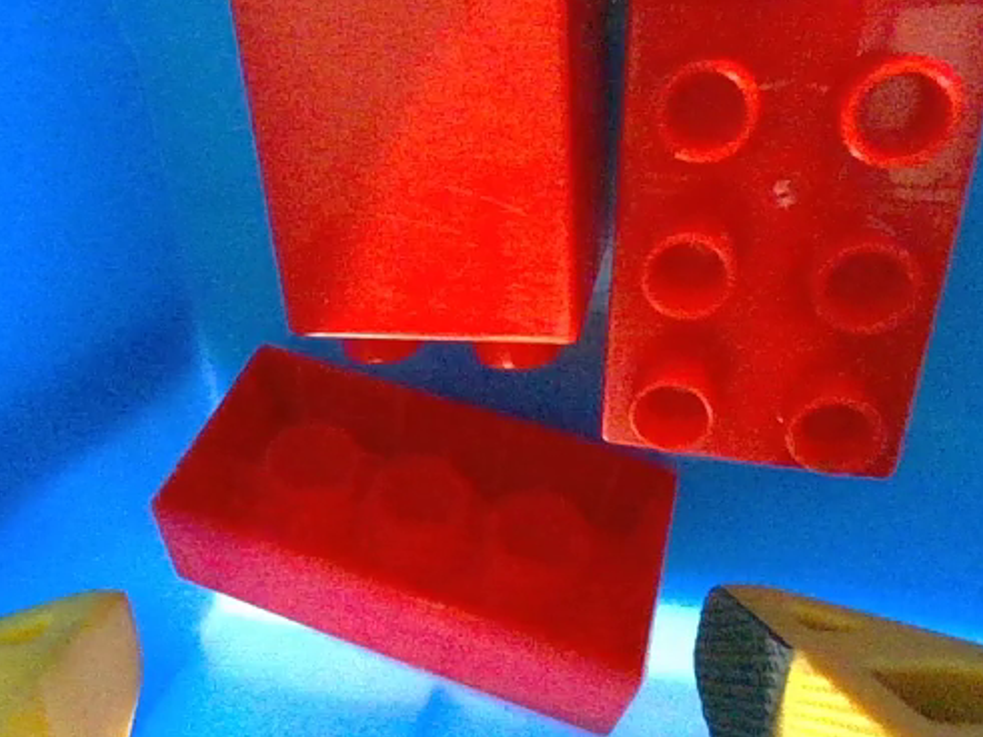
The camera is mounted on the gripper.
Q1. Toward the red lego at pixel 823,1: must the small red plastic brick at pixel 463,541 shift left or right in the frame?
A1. right

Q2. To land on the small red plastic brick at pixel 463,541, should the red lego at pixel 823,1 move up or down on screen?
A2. down

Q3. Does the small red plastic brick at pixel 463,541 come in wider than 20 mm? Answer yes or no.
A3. Yes

